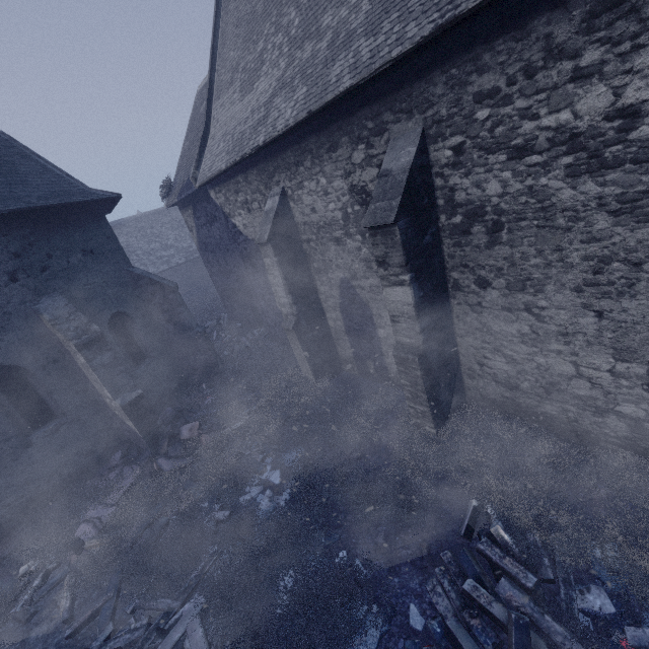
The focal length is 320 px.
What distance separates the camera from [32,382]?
8344mm

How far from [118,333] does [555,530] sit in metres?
11.5

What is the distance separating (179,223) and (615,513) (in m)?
42.3

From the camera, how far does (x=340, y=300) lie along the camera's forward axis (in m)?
9.05

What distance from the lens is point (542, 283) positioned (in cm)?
495

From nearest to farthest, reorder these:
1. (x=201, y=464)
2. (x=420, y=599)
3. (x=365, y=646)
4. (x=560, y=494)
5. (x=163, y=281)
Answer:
(x=365, y=646) < (x=420, y=599) < (x=560, y=494) < (x=201, y=464) < (x=163, y=281)

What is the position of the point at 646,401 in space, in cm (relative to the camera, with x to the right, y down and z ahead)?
(462, 110, 466)

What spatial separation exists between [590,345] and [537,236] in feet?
5.99

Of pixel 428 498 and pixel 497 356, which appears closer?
pixel 428 498

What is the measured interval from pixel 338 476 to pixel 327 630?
2493 millimetres

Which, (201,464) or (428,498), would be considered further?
(201,464)

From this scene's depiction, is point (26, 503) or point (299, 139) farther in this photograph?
point (26, 503)

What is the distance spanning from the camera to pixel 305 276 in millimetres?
9367

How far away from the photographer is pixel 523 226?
15.7 feet

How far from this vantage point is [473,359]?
21.7 ft

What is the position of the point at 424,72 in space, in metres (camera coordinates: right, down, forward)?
(1.47, -3.72, 4.79)

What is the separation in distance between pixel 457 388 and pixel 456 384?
11 centimetres

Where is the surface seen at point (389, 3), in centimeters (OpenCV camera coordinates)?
(98, -479, 484)

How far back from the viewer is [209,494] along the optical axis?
723cm

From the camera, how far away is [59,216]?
29.5ft

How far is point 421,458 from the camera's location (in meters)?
6.33

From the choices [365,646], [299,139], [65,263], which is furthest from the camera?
[65,263]

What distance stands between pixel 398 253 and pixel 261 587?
5734mm
